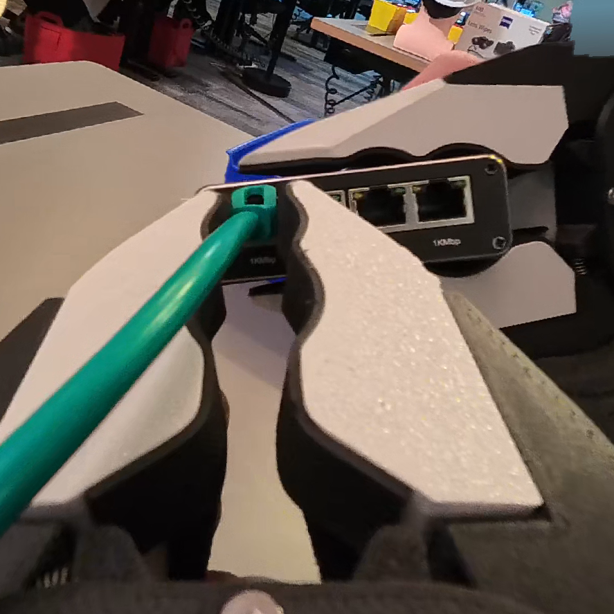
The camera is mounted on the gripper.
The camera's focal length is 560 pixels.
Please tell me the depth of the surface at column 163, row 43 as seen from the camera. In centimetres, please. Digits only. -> 332.7
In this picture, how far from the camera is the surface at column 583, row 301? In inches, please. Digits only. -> 7.3
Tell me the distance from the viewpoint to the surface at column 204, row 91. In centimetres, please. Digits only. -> 333.5
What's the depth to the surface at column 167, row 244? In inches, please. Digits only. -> 4.1
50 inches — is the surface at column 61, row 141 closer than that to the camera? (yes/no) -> Yes.
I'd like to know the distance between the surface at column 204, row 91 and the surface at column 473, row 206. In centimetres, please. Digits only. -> 353.5
